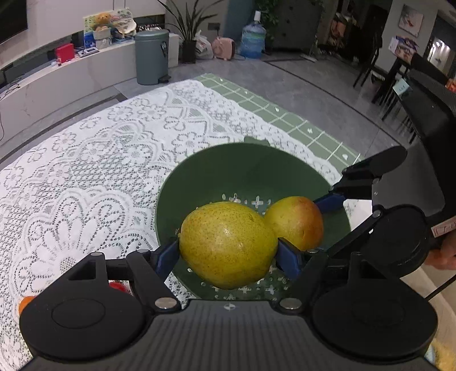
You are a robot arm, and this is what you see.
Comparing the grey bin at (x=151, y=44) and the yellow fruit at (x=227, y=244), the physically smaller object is the yellow fruit.
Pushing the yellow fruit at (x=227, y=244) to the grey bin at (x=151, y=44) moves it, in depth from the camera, farther
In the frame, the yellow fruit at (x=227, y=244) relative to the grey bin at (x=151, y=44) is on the right.
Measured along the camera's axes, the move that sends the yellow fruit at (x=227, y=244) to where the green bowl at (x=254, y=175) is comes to 1.3 inches right, 2.0 inches up and 6.3 inches forward.
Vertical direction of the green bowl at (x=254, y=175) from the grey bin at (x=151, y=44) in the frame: down
